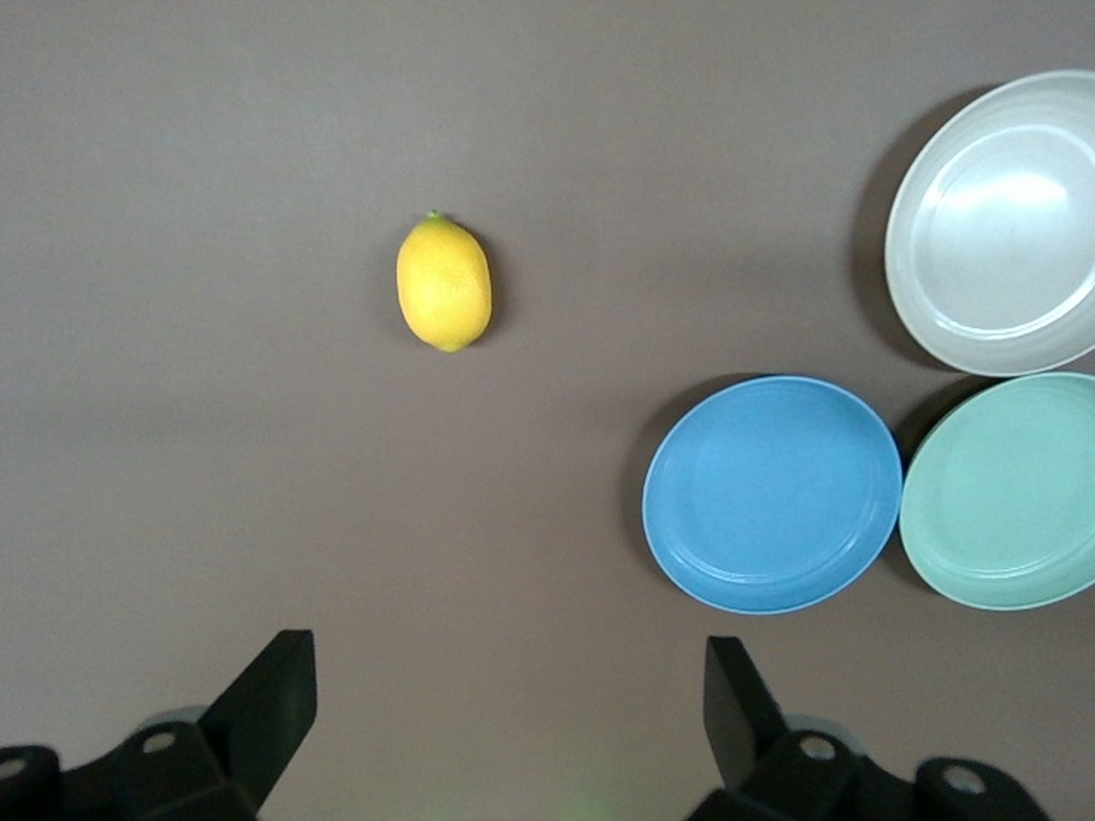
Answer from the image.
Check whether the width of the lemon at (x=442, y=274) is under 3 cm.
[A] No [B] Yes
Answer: A
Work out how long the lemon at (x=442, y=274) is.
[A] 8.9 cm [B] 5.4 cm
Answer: A
